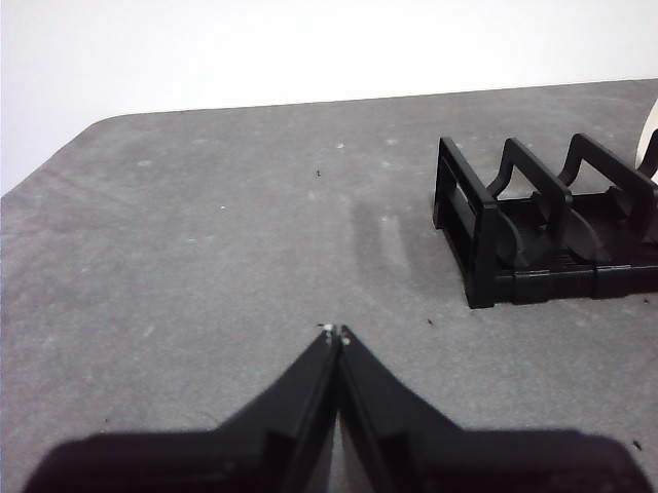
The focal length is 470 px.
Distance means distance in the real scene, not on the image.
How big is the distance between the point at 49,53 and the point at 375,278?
2.177 ft

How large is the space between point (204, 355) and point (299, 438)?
0.761ft

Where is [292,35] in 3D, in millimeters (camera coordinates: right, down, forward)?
(-68, -325, 717)

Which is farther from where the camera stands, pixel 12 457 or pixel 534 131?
pixel 534 131

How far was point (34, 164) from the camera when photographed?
0.783 m

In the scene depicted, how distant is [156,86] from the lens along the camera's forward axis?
2.444 feet

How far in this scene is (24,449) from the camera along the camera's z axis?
242mm

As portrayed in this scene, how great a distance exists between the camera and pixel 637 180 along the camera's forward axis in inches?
11.74

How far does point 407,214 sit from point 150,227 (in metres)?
0.240

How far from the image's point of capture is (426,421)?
0.081 m

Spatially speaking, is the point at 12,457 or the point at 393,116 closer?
the point at 12,457

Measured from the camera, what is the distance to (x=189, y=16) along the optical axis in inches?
27.43

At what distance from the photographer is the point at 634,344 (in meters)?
0.283

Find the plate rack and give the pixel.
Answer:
(535, 236)

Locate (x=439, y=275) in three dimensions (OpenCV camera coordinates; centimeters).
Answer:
(7.7, 2.2, 35.2)

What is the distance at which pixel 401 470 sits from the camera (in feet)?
0.199

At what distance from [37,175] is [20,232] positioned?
0.505 feet

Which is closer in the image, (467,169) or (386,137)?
(467,169)
